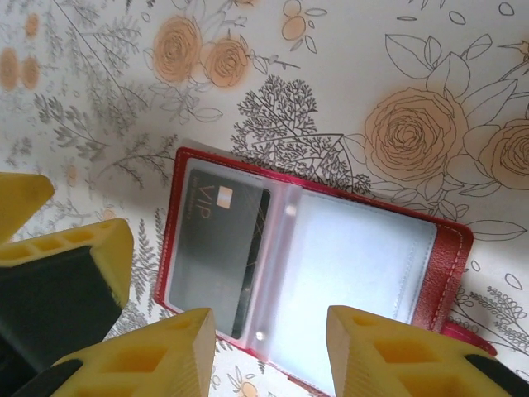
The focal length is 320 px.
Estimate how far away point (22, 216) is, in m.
0.205
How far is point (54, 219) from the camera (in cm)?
28.0
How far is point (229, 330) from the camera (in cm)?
18.7
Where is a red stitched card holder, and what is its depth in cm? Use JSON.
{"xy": [267, 247], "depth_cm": 17.4}
